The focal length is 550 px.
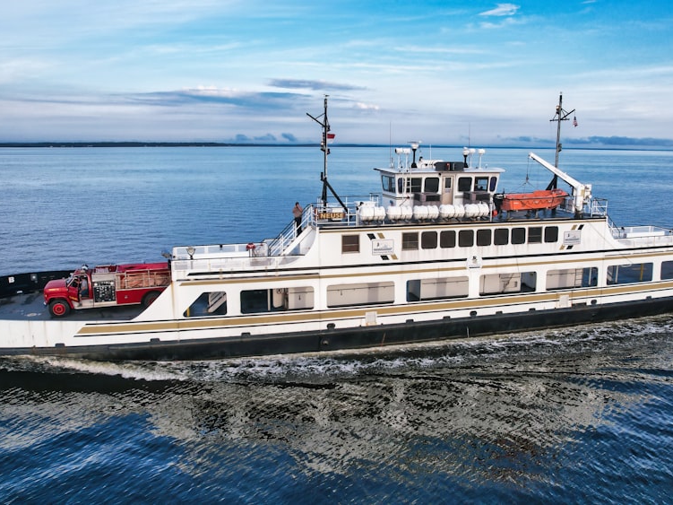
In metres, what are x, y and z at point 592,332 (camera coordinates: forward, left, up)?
(22.93, -10.97, -3.42)

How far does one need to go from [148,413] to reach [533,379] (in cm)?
1292

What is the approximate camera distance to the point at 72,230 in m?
47.9

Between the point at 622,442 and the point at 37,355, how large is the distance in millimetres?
19320

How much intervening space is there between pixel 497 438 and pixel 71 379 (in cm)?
1424

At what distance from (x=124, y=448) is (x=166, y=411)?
2069 mm

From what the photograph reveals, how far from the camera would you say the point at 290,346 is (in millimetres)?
20582

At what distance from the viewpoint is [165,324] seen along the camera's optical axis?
775 inches

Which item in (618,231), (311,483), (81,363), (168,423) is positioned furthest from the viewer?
(618,231)

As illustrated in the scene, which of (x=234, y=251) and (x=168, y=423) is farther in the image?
(x=234, y=251)

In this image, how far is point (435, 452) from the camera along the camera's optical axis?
49.2 ft

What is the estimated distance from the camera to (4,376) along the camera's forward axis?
64.0ft

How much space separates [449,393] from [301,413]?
16.5ft

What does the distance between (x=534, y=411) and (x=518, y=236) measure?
7.87 meters

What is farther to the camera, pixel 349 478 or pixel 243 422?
pixel 243 422

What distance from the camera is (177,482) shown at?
1400 centimetres

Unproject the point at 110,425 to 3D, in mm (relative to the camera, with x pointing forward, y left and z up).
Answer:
(16572, 6734, -5169)

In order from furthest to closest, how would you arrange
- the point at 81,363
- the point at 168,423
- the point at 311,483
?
the point at 81,363, the point at 168,423, the point at 311,483

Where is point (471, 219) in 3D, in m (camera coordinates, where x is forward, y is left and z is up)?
(22.02, -5.52, 1.35)

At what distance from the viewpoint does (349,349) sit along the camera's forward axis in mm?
21339

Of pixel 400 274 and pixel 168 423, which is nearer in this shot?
pixel 168 423

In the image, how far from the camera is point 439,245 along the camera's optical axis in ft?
70.9

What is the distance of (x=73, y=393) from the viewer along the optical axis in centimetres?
1837
